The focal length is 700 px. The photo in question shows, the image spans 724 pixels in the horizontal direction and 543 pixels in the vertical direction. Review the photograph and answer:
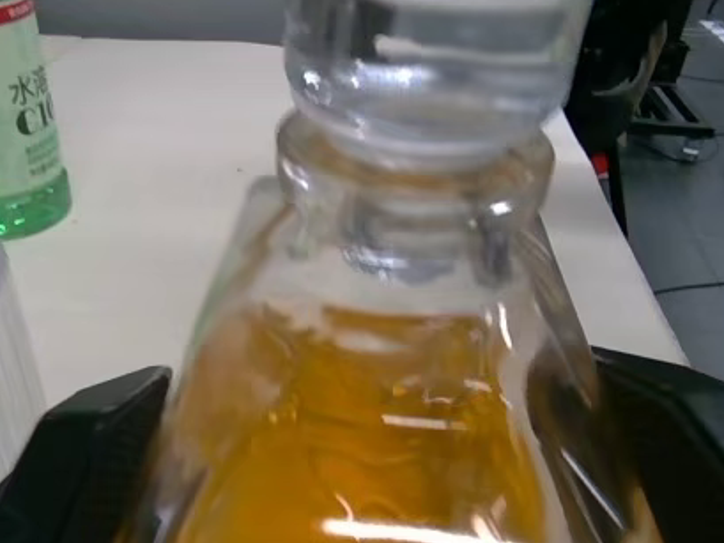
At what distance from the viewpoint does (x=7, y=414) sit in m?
0.132

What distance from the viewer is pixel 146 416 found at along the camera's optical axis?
0.265 feet

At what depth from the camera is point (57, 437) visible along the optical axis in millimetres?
69

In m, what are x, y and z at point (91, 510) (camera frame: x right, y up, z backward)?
(-0.026, -0.023, -0.065)

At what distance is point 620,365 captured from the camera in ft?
0.285

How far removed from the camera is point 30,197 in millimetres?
316

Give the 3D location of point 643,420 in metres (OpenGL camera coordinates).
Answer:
(0.031, -0.017, -0.079)

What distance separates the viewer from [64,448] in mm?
68

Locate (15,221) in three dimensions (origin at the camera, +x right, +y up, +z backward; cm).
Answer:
(-16.2, 2.3, -31.5)

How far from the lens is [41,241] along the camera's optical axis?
1.049 ft

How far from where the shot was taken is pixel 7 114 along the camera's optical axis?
296 mm

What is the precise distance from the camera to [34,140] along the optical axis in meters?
0.311
